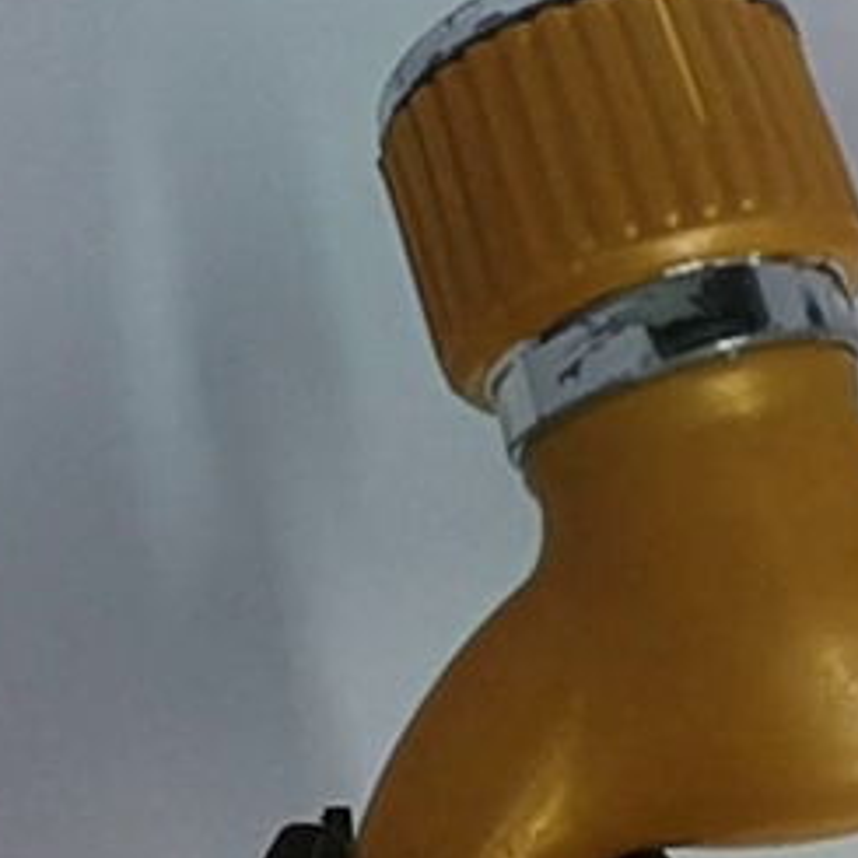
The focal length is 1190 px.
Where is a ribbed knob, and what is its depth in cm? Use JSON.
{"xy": [604, 124], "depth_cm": 7.8}
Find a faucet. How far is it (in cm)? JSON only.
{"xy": [761, 642], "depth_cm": 7.2}
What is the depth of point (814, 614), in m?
0.07
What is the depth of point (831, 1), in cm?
38.7
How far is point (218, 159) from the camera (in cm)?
33.6
